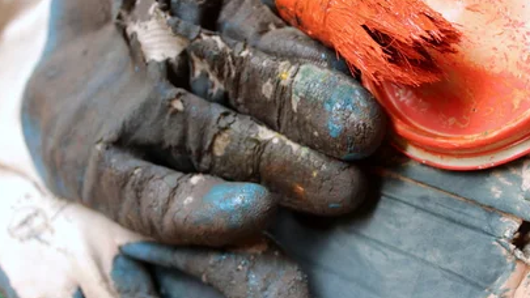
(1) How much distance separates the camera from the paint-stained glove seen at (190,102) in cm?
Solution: 29.0
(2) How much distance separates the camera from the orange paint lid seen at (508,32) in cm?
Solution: 26.7
